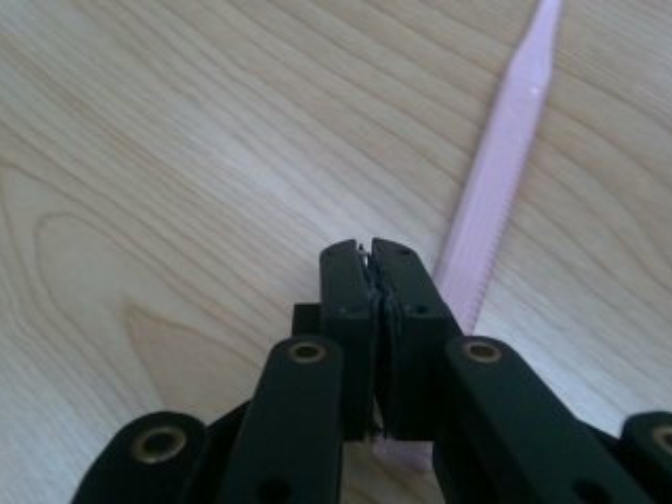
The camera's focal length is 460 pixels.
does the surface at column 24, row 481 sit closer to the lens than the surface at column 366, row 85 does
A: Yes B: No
A
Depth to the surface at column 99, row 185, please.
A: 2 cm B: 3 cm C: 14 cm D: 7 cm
C
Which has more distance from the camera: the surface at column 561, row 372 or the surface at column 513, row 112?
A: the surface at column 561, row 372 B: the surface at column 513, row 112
B
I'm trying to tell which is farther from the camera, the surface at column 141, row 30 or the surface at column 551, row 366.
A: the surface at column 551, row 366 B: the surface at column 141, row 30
B
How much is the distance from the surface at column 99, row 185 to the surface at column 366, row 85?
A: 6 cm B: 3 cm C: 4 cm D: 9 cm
D
